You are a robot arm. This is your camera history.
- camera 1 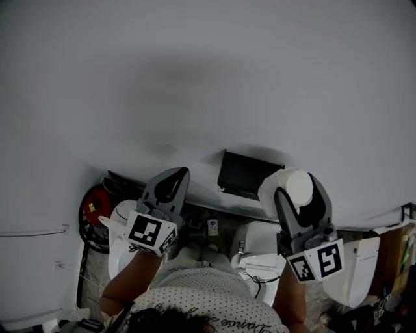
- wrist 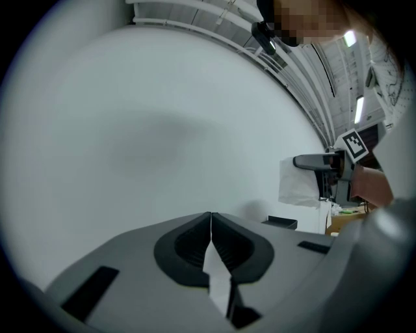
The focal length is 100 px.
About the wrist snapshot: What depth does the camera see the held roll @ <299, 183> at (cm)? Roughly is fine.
17
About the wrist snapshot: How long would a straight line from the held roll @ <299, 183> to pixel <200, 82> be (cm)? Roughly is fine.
41
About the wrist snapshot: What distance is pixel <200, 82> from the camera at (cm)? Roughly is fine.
27
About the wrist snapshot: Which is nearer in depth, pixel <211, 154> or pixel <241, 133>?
pixel <211, 154>
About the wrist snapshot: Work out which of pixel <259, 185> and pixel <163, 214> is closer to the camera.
pixel <163, 214>
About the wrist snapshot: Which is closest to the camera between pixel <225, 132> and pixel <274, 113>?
pixel <225, 132>
